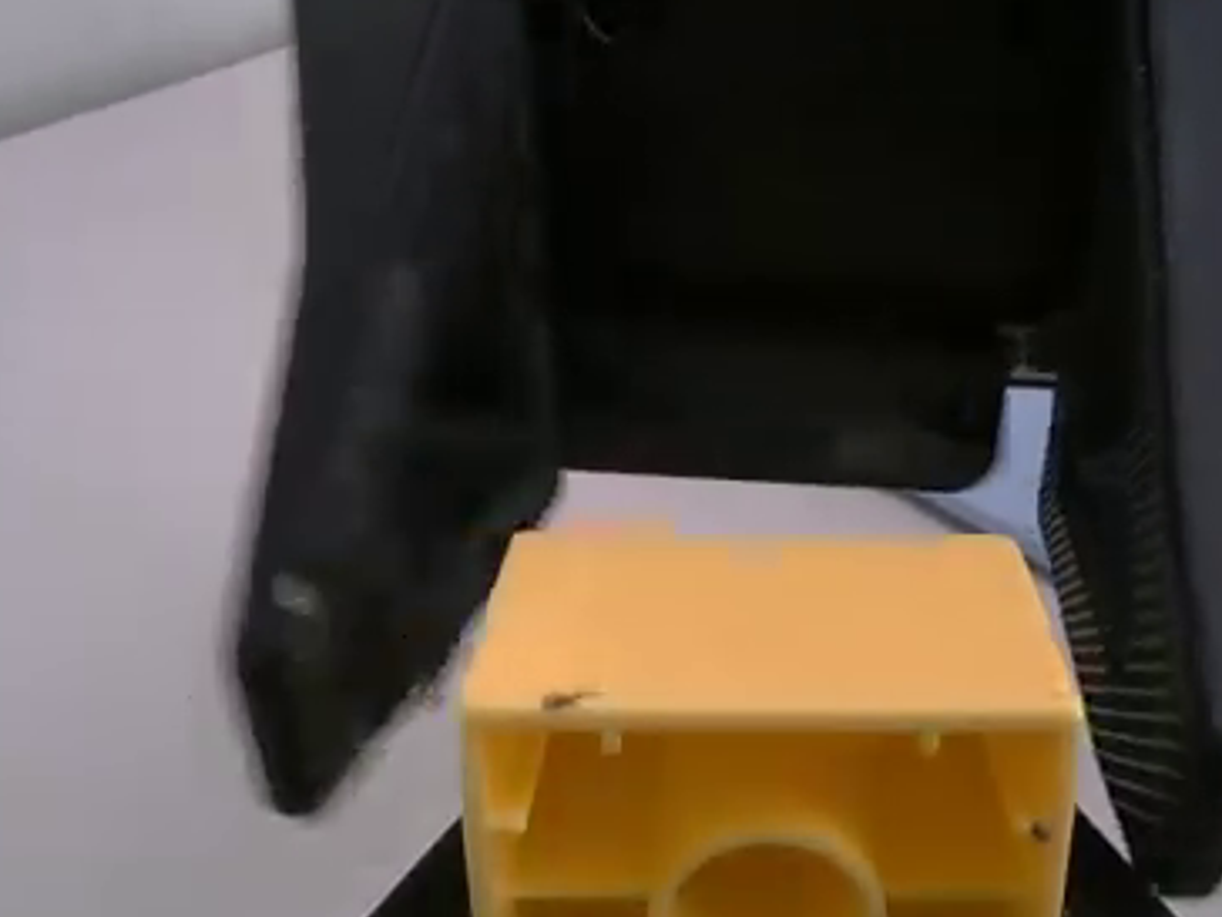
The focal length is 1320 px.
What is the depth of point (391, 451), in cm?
8.8
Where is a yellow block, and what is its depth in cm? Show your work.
Pixel: (770, 629)
Endpoints: (464, 853), (1069, 853)
Span in the image = 1069 − 464 = 605 px
Physical span ≈ 3.3 cm
Distance from the camera = focal length × physical span ÷ span in the image = 1320 × 3.3 ÷ 605 = 7.2 cm
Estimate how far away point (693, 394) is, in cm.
14.8
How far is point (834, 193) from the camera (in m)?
0.137
